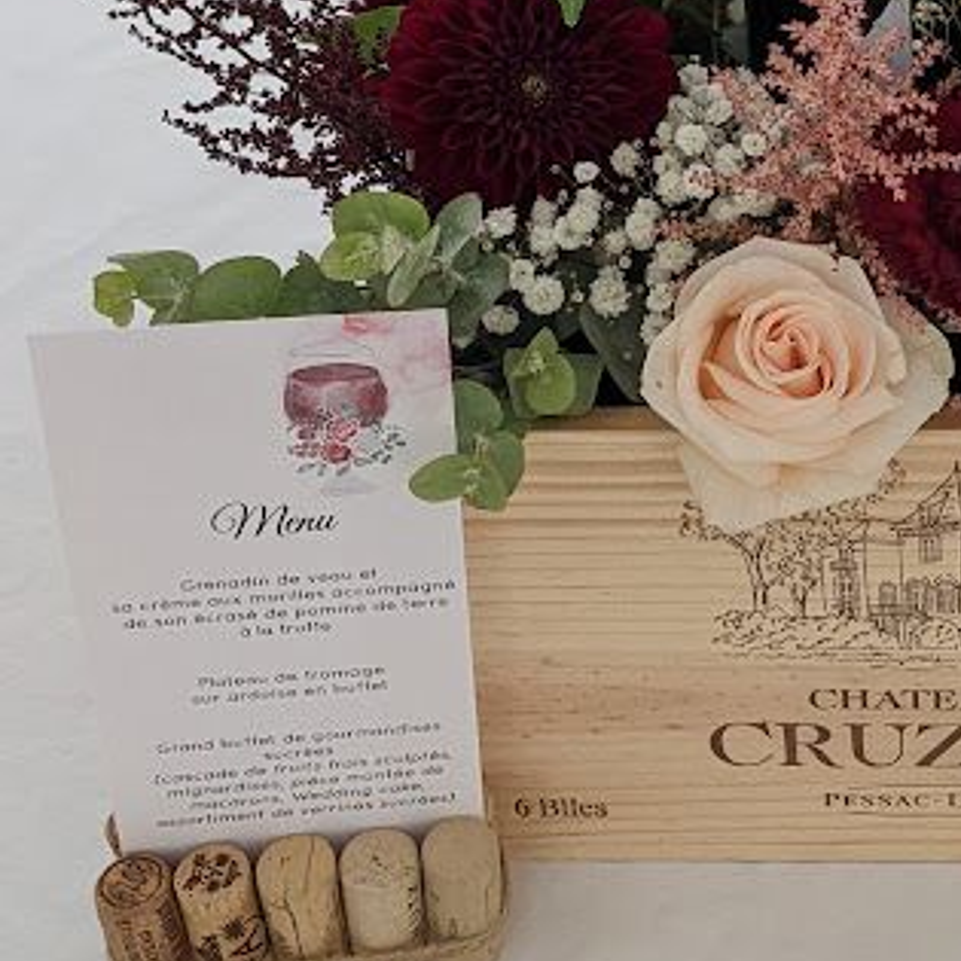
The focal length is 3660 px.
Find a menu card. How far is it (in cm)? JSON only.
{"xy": [266, 575], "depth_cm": 96.7}
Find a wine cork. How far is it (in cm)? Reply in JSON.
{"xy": [462, 892], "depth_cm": 98.6}
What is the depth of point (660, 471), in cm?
96.0
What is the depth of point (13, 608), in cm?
112.4
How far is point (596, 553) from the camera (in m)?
0.977
